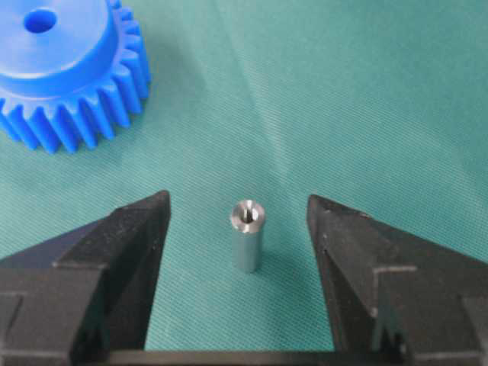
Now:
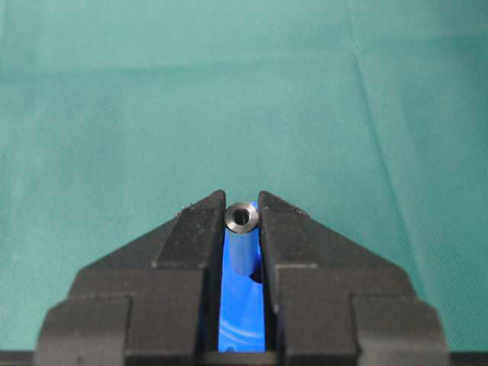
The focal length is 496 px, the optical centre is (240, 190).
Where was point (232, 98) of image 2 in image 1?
out of view
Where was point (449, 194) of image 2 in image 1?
out of view
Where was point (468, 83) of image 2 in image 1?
out of view
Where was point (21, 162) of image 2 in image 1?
out of view
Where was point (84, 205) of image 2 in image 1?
out of view
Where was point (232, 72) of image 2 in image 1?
out of view
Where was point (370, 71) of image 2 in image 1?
out of view
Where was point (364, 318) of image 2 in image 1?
on the gripper
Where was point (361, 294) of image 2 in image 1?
on the gripper
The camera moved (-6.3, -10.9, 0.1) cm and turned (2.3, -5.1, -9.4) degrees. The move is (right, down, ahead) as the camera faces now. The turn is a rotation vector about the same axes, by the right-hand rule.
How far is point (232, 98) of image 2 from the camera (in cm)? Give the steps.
Same point in image 1: out of view, so can't triangulate
Depth by eye ≈ 31.6 cm
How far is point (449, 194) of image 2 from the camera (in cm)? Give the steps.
Same point in image 1: out of view, so can't triangulate
Depth by eye ≈ 28.4 cm
